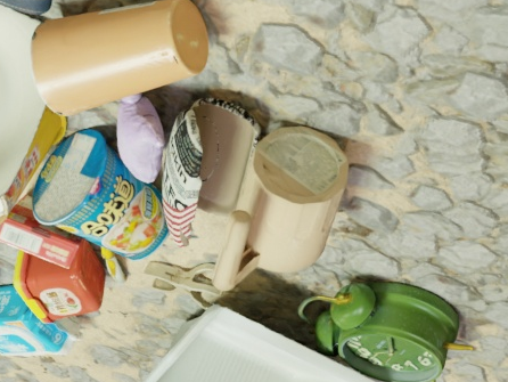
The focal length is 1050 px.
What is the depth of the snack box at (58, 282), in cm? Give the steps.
Opposite edges: (13, 279), (105, 279)
True size ≈ 10.1 cm
Size in the image = 105 - 13 = 92 px
Depth = focal length · true size / size in the image = 1050 · 10.1 / 92 = 115.3 cm
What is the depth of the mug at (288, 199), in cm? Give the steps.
Opposite edges: (282, 126), (231, 289)
True size ≈ 14.2 cm
Size in the image = √((282 - 231)² + (289 - 126)²) = 171 px
Depth = focal length · true size / size in the image = 1050 · 14.2 / 171 = 87.2 cm
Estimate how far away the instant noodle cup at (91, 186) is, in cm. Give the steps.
Opposite edges: (36, 180), (167, 233)
True size ≈ 13.2 cm
Size in the image = √((167 - 36)² + (233 - 180)²) = 141 px
Depth = focal length · true size / size in the image = 1050 · 13.2 / 141 = 98.3 cm
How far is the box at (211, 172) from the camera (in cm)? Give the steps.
Opposite edges: (231, 101), (177, 245)
True size ≈ 13.3 cm
Size in the image = √((231 - 177)² + (245 - 101)²) = 154 px
Depth = focal length · true size / size in the image = 1050 · 13.3 / 154 = 90.7 cm
